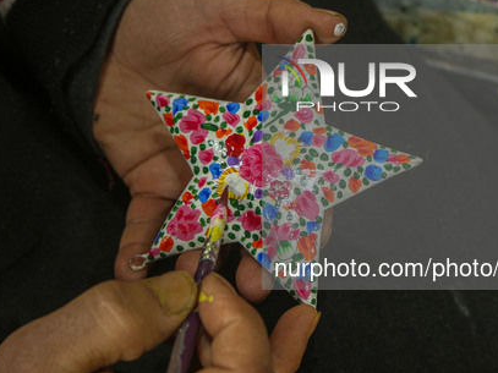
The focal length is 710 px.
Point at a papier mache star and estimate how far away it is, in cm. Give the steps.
Location: (267, 169)
Edge pixels: (130, 262), (345, 132)
Span in the image = sqrt((345 - 130)^2 + (262 - 132)^2) = 251 px
True span ≈ 9.2 cm
Depth = focal length * true span / span in the image = 710 * 9.2 / 251 = 26.0 cm
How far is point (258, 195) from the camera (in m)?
0.260
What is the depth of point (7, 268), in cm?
29.1
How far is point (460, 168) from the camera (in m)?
0.349
